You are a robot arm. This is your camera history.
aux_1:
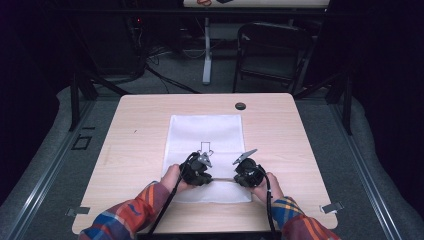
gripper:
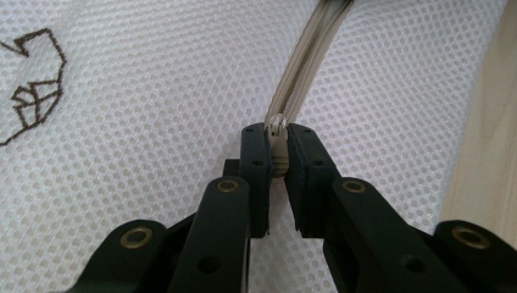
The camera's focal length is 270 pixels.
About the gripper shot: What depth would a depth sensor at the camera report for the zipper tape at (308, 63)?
12.7 centimeters

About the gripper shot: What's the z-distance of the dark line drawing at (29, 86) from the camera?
11.9 centimeters

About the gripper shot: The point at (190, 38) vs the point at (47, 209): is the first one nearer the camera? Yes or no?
no

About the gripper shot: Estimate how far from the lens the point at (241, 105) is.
12.2 centimeters

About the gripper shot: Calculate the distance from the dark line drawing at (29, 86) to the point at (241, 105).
9.6 centimeters

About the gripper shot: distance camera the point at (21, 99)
11.7 centimeters

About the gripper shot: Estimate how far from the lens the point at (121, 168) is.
11.4 centimeters

